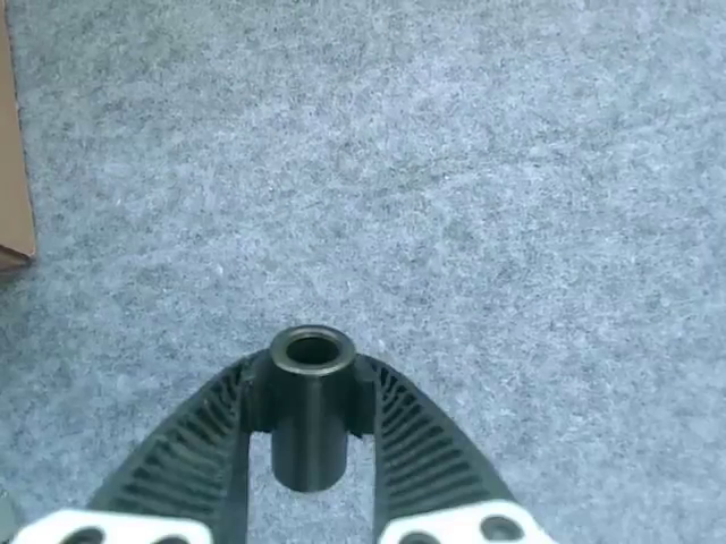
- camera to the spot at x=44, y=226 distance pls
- Approximately 7.7 inches.
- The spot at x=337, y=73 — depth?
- Approximately 8.0 inches.
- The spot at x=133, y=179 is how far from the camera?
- Approximately 7.7 inches.
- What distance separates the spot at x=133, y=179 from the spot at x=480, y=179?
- Approximately 5.2 inches.
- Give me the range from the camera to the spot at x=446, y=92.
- Approximately 7.8 inches.
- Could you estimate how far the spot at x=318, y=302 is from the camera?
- Approximately 7.1 inches.
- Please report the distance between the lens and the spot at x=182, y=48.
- Approximately 8.2 inches.
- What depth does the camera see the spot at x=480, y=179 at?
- Approximately 7.4 inches.
